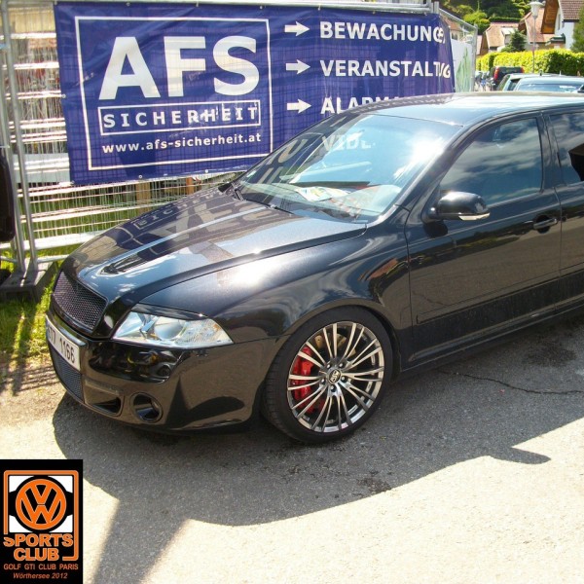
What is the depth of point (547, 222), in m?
3.96
